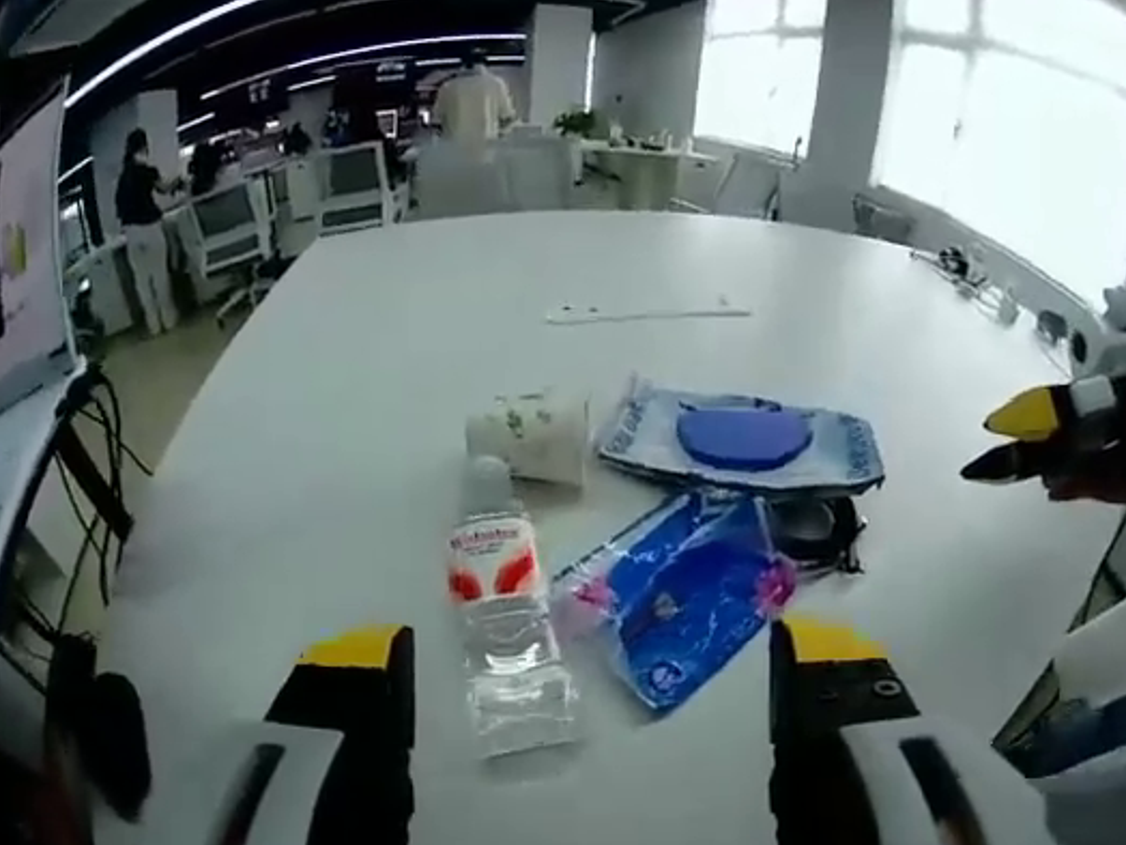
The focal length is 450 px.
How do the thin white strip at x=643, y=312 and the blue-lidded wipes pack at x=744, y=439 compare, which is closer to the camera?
blue-lidded wipes pack
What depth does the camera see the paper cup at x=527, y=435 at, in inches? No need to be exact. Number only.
12
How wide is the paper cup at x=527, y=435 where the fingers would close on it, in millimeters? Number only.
57
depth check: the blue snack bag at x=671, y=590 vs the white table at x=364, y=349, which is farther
white table
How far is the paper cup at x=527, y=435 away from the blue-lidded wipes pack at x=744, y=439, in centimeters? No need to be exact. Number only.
16
